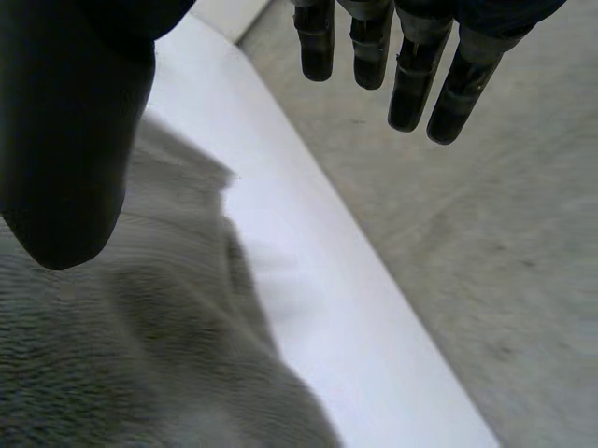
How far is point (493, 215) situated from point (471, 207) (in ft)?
0.106

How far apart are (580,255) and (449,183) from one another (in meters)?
0.193

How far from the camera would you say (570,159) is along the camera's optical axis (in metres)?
0.490

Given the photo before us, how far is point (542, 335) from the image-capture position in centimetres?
49.5

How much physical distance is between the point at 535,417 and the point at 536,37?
52.8 centimetres

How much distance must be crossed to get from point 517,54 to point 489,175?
0.179 meters

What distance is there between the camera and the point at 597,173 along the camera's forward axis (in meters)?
0.474

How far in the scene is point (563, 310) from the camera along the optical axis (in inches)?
19.05

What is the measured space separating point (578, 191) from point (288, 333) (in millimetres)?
425

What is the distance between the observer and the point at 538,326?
49.7 centimetres

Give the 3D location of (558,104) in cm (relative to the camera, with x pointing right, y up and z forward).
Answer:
(36.0, 16.1, 50.0)

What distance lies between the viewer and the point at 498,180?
53.3 cm

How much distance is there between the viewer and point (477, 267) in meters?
0.540

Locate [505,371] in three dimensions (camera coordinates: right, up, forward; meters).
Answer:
(0.296, -0.213, 0.514)

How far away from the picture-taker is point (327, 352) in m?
0.413

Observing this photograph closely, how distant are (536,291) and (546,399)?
0.471ft

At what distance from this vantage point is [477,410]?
20.98 inches

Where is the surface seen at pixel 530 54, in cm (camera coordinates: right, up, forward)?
(33.5, 23.8, 52.0)
